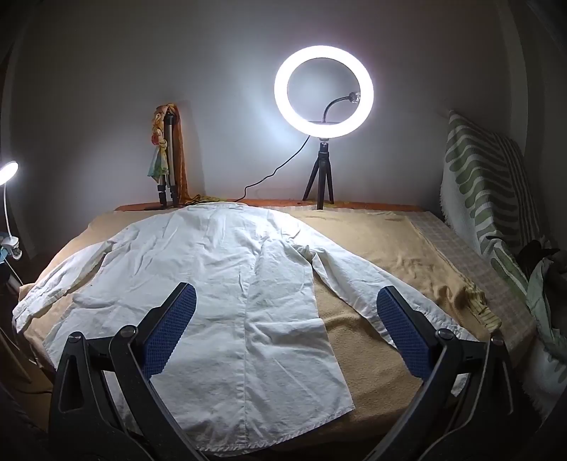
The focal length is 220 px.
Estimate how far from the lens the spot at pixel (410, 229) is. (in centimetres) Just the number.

54.6

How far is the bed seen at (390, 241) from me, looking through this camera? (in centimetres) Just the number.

48.4

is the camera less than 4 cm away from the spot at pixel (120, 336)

no

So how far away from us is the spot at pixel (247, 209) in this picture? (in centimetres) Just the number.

59.1

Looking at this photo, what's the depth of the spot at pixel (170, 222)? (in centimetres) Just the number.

52.2

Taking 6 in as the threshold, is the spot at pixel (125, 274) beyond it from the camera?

yes

